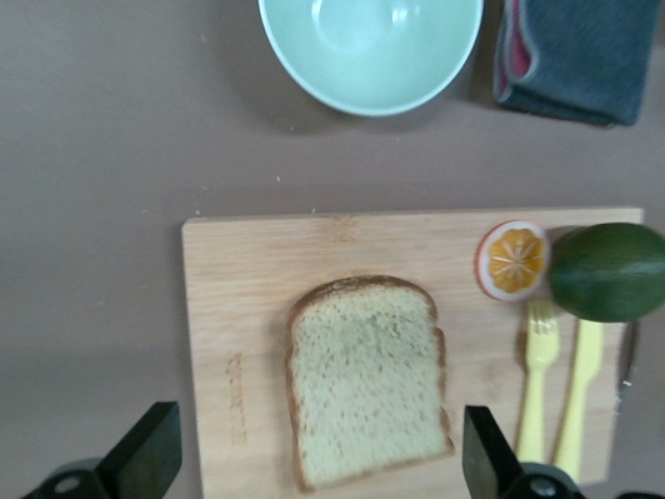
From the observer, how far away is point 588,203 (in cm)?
35.7

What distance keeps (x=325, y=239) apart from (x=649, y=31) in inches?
10.46

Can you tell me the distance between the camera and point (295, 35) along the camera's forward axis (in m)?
0.273

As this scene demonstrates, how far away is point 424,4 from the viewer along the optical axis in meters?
0.281

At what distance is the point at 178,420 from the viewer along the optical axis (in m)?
0.153

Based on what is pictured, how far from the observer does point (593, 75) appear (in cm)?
30.6

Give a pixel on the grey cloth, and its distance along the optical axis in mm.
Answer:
[580,28], 306 mm

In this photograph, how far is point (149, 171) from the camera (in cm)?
30.0

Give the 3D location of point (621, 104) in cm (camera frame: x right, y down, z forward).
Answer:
(19.8, -9.9, 31.7)

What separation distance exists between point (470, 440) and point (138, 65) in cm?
26.8

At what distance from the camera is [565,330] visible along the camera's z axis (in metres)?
0.360

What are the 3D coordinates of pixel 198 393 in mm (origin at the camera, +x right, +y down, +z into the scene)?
(-88, 95, 325)

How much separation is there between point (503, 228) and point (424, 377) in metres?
0.117

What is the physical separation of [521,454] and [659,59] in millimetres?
319

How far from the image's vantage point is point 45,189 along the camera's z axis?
11.52 inches

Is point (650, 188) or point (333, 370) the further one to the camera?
point (650, 188)

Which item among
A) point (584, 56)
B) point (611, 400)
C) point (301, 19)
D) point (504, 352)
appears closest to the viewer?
point (301, 19)

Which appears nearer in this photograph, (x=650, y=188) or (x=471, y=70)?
(x=471, y=70)
